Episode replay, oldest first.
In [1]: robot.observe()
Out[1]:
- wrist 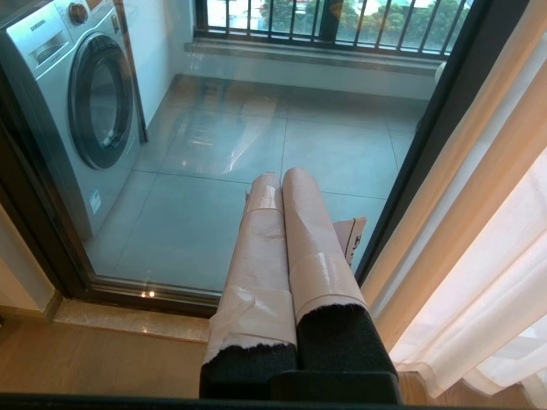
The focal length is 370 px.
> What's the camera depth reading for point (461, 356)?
99.9 centimetres
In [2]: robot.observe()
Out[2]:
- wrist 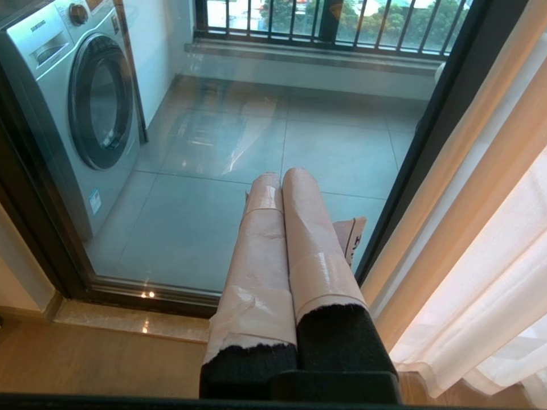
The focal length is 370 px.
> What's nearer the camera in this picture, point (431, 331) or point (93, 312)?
point (431, 331)
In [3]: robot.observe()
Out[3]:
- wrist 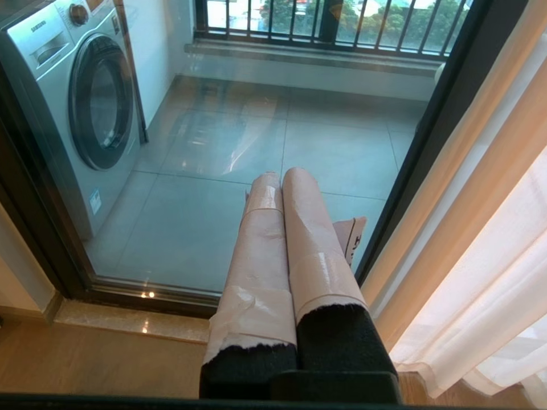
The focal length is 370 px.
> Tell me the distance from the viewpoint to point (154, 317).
124.4 centimetres
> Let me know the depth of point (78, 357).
113.6 centimetres
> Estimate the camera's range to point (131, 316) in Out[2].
124.5 centimetres
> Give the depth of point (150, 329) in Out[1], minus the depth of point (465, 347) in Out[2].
22.2 centimetres
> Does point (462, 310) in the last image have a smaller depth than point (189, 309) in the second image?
yes
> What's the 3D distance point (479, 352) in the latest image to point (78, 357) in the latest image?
117.8 centimetres
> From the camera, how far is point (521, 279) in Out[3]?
80.3 centimetres
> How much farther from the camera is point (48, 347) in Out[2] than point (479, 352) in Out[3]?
19.0 centimetres
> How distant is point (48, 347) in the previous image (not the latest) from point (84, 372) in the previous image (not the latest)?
17.0 centimetres
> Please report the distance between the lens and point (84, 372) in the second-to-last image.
110.1 centimetres
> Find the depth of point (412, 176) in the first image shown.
89.3 centimetres
